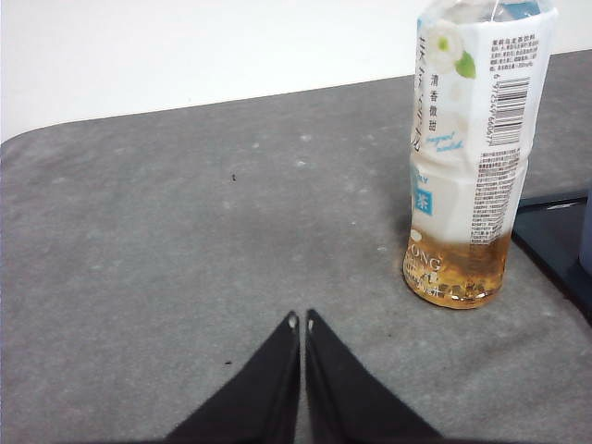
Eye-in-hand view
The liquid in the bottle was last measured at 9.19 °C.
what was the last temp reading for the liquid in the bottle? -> The last reading was 9.19 °C.
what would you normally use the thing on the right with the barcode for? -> holding a drink
What distance is there between the spot at pixel (347, 30) and the pale tea bottle near (472, 149) (centimetres)? -> 51.3 centimetres
Work out how far the spot at pixel (347, 30) is from the camera's viewpoint. (Unit: centimetres) -> 64.4 centimetres
Quick one: how much further out is the pale tea bottle near (472, 149) than the spot at pixel (292, 354) (centimetres)? -> 10.6 centimetres
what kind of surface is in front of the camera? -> a dark grey, speckled flat surface
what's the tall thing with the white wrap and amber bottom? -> It's a plastic drink bottle with a mostly white label and Chinese text.
